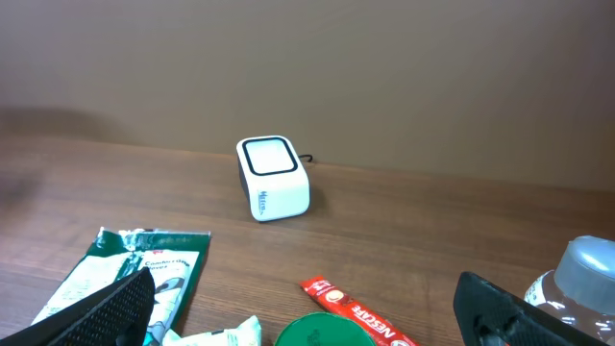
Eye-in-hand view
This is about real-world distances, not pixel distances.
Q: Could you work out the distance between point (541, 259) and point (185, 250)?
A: 44.6 cm
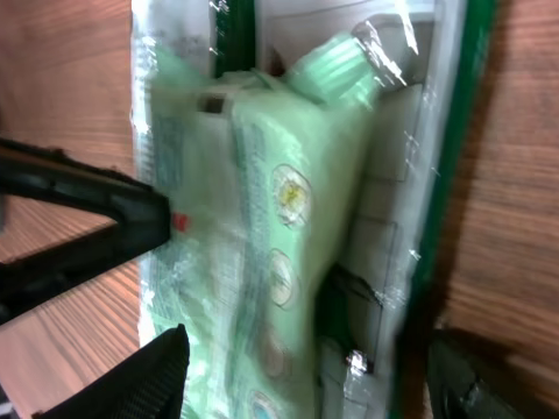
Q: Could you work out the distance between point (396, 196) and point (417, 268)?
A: 1.9 cm
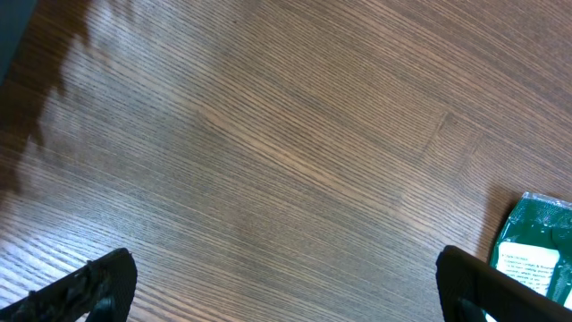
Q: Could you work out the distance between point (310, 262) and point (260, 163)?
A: 8.6 cm
